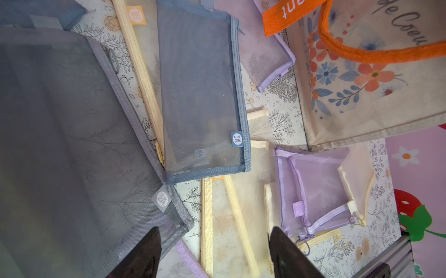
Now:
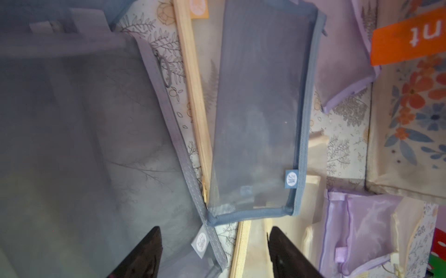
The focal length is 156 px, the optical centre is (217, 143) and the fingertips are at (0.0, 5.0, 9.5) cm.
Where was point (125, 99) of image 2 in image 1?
[81, 85]
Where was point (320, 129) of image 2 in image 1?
[260, 105]
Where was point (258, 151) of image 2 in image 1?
[204, 120]
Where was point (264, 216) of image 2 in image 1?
[221, 174]
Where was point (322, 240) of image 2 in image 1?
[279, 195]
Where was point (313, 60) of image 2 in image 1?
[235, 49]
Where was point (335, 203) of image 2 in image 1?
[282, 159]
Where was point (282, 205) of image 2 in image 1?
[236, 164]
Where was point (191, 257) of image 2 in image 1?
[157, 219]
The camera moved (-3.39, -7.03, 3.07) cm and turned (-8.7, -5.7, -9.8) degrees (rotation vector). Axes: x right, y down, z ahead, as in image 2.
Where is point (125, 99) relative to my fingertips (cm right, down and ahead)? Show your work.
Same point in image 1: (81, 85)
Lens distortion: small
Corrected for the turn = (81, 85) rotated by (8.7, 5.7, 9.8) degrees = (110, 40)
Parallax in y = 40 - 99 = -59 px
Pixels from centre = 40 - 143 = -103 px
Depth = (focal length * move down - pixels from centre * move ahead) / parallax = (156 * (-7.03) - (-103) * 3.07) / (-59) = (-1096.68 - (-316.21)) / (-59) = -780.47 / (-59) = 13.2 cm
Right of the camera ~ -7.7 cm
Down from the camera ~ -3.6 cm
From the fingertips = (right, down, depth) - fingertips = (-7.7, -3.6, 13.2) - (0.0, 5.0, 9.5) = (-7.7, -8.6, 3.7) cm
Between the fingers? no
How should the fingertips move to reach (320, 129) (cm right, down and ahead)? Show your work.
Same point in image 1: (260, 105)
Lens distortion: small
Corrected for the turn = (260, 105) rotated by (8.7, 5.7, 9.8) degrees = (288, 87)
Parallax in y = 87 - 129 = -42 px
Pixels from centre = 87 - 143 = -56 px
Depth = (focal length * move down - pixels from centre * move ahead) / parallax = (156 * (-7.03) - (-56) * 3.07) / (-42) = (-1096.68 - (-171.92)) / (-42) = -924.76 / (-42) = 22.0 cm
Right of the camera = (x - centre x) * depth / focal length = (320 - 217) * 22.0 / 156 = 14.5 cm
Down from the camera = (y - centre y) * depth / focal length = (129 - 143) * 22.0 / 156 = -2.0 cm
From the fingertips = (right, down, depth) - fingertips = (14.5, -2.0, 22.0) - (0.0, 5.0, 9.5) = (14.5, -7.0, 12.5) cm
Between the fingers? no
